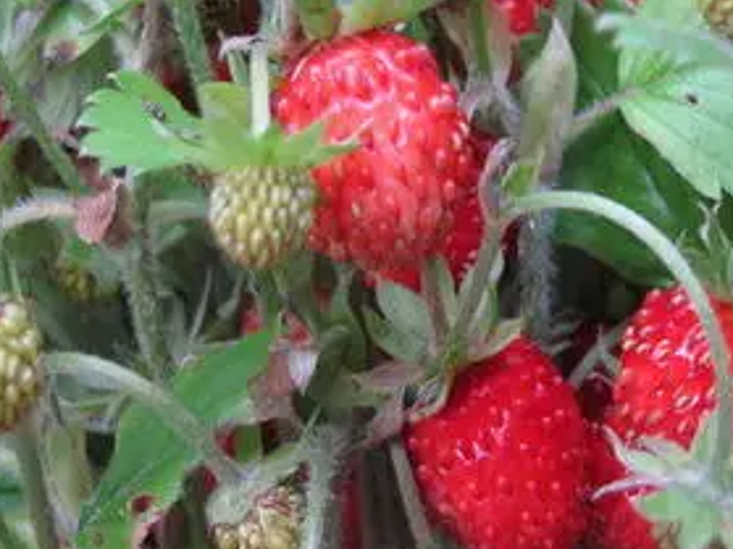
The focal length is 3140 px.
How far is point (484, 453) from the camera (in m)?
0.206
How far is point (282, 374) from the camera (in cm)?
20.7
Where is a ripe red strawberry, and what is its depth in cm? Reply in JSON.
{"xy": [387, 151], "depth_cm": 19.6}
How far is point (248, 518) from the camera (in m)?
0.204
